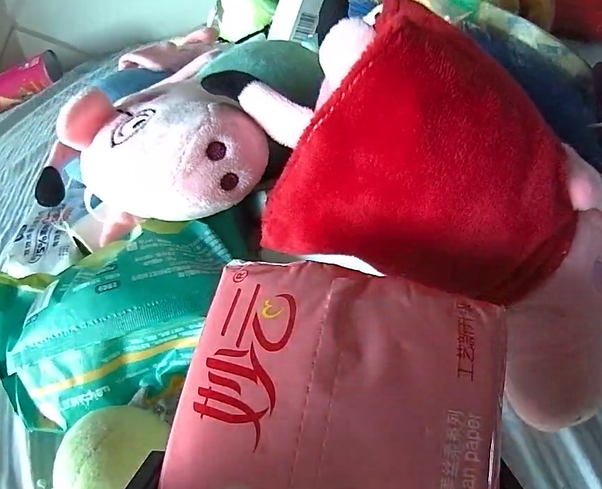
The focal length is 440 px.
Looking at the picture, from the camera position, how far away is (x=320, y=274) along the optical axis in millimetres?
109

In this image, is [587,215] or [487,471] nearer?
[487,471]

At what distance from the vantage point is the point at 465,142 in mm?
114

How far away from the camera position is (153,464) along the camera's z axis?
0.090 m

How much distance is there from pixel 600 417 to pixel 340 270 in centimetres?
16.8

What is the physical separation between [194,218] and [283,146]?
4.9 cm

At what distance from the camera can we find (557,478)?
15.1 centimetres

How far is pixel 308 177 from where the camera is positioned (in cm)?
13.2

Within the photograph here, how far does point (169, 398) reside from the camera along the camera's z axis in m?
0.192

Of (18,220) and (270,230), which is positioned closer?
(270,230)

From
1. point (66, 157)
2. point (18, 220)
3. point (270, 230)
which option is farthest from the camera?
point (18, 220)

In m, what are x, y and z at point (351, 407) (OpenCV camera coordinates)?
(0.011, 0.035, 0.088)

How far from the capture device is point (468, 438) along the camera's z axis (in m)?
0.082

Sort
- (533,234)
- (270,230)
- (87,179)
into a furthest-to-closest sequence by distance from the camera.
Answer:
(87,179) → (270,230) → (533,234)

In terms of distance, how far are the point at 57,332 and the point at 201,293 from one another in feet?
0.233

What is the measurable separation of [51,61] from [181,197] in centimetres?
59.9

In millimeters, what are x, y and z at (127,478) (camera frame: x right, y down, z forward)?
(-65, 81, 132)

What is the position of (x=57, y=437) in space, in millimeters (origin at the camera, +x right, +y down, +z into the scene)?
(-132, 94, 189)

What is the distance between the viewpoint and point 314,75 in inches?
9.15

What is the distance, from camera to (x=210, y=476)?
0.081m

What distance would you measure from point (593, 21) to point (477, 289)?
0.713 meters

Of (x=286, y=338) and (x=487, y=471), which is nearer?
(x=487, y=471)

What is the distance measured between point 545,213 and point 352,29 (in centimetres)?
8.7
